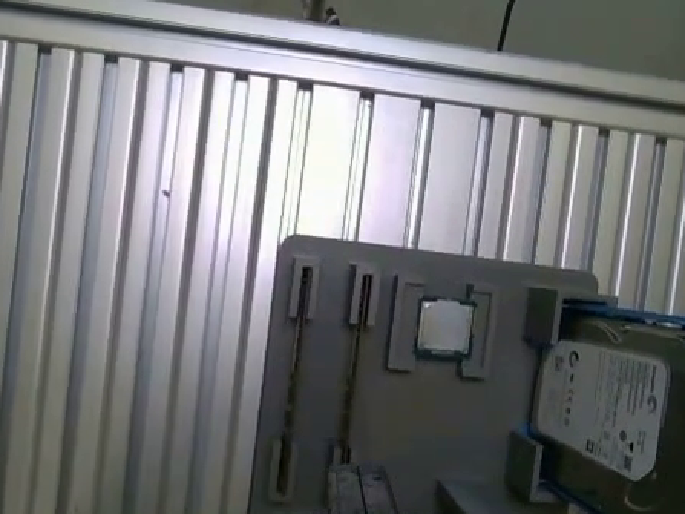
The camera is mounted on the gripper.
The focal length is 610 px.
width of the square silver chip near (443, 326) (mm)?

32 millimeters

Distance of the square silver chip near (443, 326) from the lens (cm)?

36.8 centimeters

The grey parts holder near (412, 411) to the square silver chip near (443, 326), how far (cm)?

5.8 centimeters

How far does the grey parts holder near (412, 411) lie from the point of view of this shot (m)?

0.380 meters

